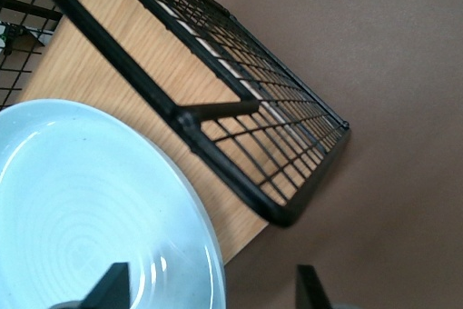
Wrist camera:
Q1. How far in front of the end effector tip, along its axis, is the plate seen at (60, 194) (mm)? Number only.
A1. 39

Q2. What's the sideways correction so the jaws line up with the plate (mm)?
A2. 90 to the left

